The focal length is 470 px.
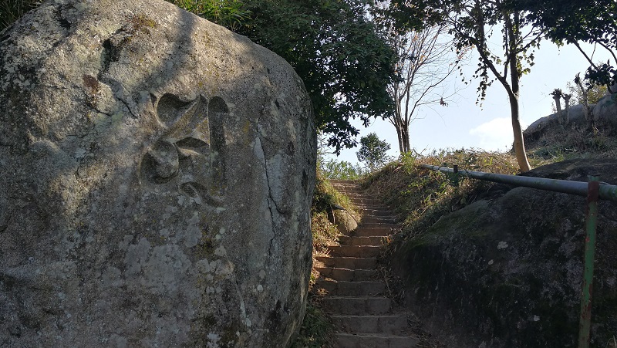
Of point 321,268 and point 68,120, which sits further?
point 321,268

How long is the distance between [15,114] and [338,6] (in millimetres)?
4631

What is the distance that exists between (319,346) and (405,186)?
532 centimetres

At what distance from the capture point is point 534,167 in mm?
8242

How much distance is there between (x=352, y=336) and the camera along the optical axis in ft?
15.3

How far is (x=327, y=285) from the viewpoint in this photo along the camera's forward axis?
570cm

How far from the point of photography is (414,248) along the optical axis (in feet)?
17.6

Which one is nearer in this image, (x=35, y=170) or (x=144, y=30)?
(x=35, y=170)

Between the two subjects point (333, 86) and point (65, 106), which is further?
point (333, 86)

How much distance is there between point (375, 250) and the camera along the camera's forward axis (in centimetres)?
669

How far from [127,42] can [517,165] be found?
22.9 ft

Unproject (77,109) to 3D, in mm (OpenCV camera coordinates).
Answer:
(-1404, -394, 2828)

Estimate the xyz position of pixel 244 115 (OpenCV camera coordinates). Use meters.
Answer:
(-0.47, -0.44, 3.47)

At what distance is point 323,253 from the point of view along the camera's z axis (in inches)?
264

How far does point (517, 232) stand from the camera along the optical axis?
4074 mm

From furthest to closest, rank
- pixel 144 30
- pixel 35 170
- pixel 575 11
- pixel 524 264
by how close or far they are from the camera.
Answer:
pixel 575 11 > pixel 524 264 > pixel 144 30 > pixel 35 170

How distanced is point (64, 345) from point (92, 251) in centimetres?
52

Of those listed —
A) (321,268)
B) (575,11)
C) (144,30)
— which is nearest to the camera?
(144,30)

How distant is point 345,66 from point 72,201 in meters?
4.38

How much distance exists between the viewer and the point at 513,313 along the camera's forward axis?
3672mm

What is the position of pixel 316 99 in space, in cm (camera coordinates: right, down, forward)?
(12, -106, 667)

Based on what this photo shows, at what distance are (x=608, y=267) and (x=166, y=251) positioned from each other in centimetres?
299

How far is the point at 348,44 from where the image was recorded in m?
6.00
